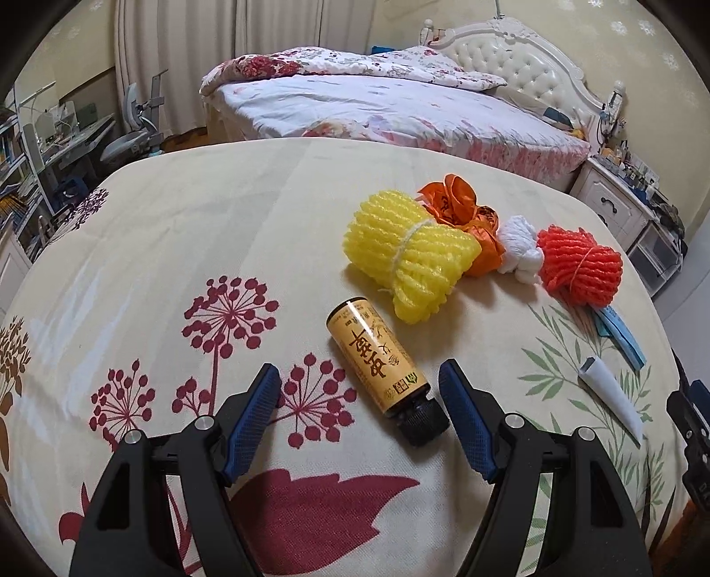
[INFO] the orange wrapper at x=460, y=213 depth (from camera): 16.4 centimetres
[INFO] the small amber bottle at x=378, y=360 camera range: 10.7 centimetres
[INFO] real distance the cream floral table at x=212, y=231 to the white wad at x=517, y=249: 21.2 centimetres
[INFO] the white wad at x=517, y=249 distance from viewpoint: 15.2 centimetres
[INFO] distance from camera to the cream floral table at x=212, y=231: 17.7 centimetres
